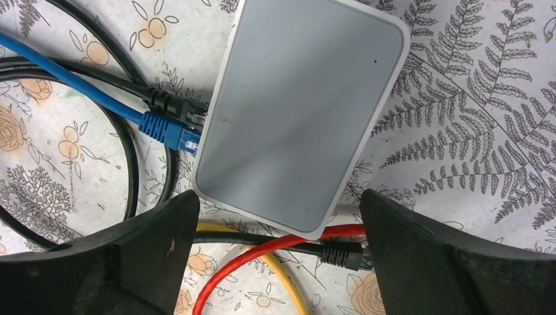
Q1. Gripper needs to go left or right to reach the floral cloth at (x=458, y=157)?
Options: left | right
A1. right

Q2. Along the tool's pointing axis, how far past the tip is the floral cloth at (x=458, y=157)?
A2. 0.9 cm.

